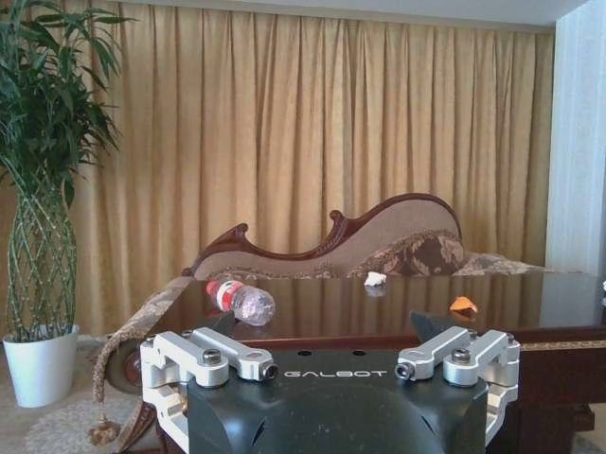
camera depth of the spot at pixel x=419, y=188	2.89 metres
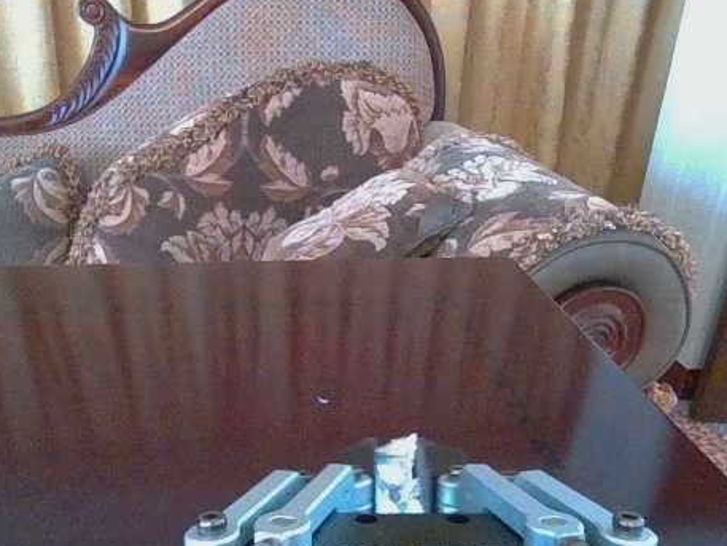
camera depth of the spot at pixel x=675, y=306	0.89 metres
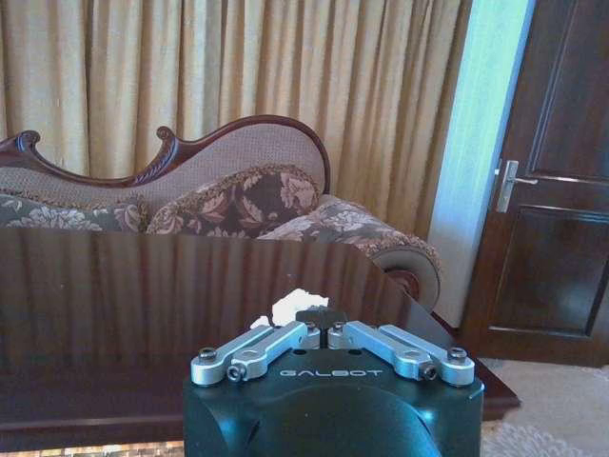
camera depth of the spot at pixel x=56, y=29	1.96 metres
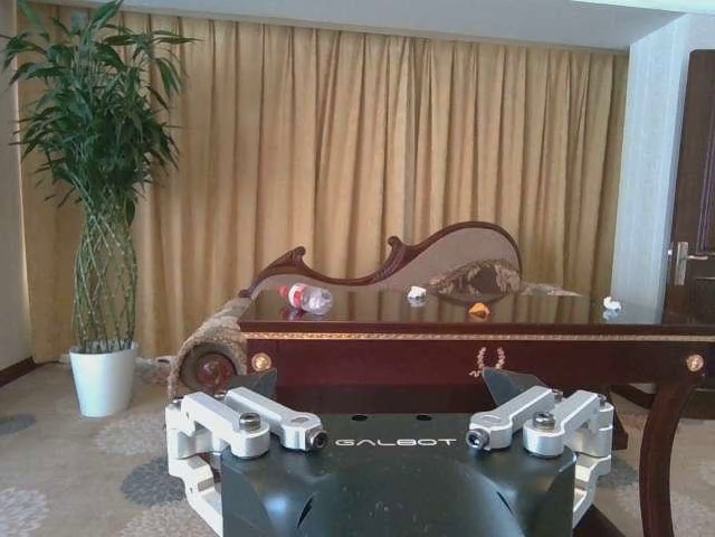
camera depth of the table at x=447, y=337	1.04 metres
